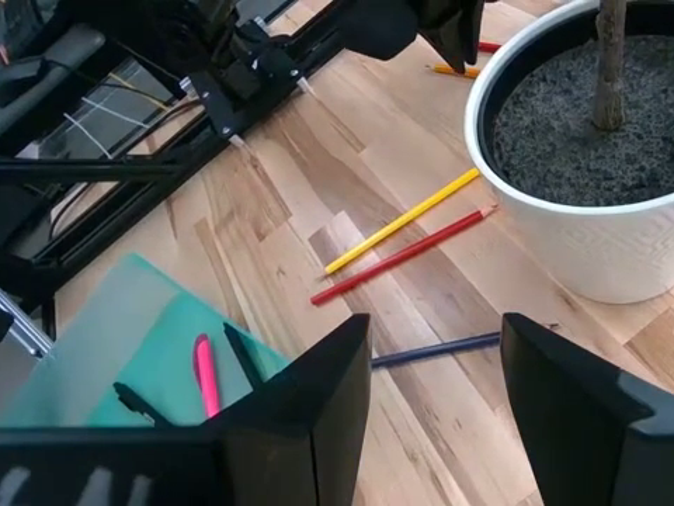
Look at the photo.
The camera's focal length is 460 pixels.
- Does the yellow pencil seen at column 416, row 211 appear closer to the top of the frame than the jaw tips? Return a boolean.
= true
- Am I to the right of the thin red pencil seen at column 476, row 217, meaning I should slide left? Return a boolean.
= false
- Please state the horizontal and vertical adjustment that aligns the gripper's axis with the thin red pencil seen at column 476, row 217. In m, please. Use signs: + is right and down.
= (0.051, 0.044)
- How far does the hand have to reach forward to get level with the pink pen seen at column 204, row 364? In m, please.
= 0.238
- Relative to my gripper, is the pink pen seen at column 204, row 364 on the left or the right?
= left
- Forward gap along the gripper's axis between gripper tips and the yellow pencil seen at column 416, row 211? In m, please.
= 0.282
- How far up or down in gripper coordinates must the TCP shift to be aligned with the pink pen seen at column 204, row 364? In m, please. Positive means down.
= 0.173
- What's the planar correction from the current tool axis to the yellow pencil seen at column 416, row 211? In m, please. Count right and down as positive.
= (0.004, 0.047)
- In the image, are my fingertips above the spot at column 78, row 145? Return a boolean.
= false
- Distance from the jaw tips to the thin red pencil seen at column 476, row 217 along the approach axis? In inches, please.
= 10.0
